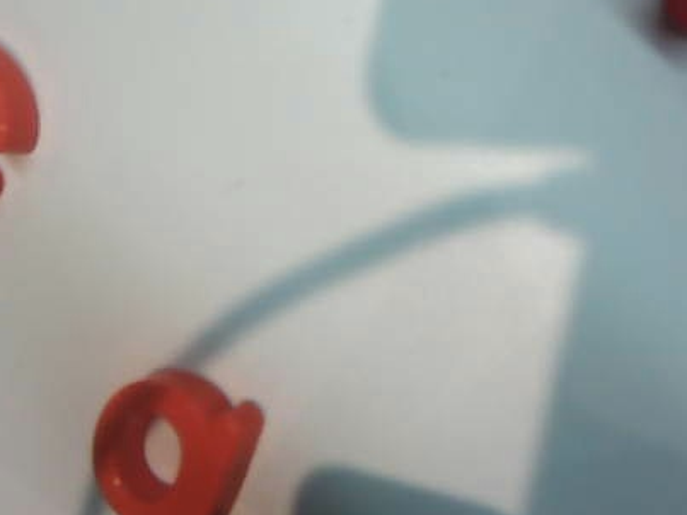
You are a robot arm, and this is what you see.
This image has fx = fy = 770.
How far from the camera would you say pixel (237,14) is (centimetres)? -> 9.3 centimeters.
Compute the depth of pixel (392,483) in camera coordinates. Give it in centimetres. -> 9.2 centimeters.
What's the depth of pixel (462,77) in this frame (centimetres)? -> 8.2 centimeters.
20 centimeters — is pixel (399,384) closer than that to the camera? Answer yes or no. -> Yes.
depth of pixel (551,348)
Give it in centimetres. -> 8.2 centimeters.
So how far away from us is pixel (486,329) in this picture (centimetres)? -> 8.5 centimeters.
